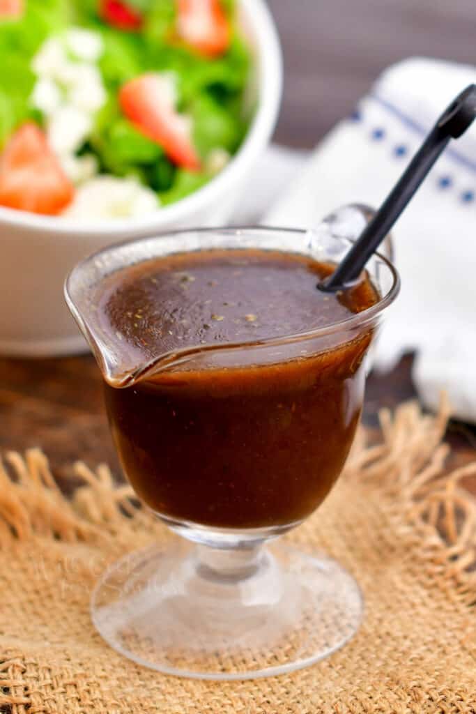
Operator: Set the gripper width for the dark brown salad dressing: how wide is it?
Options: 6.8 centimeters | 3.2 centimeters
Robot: 6.8 centimeters
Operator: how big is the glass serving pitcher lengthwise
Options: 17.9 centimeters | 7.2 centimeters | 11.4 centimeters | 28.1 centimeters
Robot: 11.4 centimeters
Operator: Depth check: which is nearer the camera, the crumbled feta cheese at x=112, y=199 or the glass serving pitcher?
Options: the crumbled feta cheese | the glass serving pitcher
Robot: the glass serving pitcher
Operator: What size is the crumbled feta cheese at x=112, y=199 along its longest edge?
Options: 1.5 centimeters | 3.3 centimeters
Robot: 3.3 centimeters
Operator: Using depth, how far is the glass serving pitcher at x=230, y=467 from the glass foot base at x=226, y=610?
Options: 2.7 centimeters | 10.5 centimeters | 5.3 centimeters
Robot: 5.3 centimeters
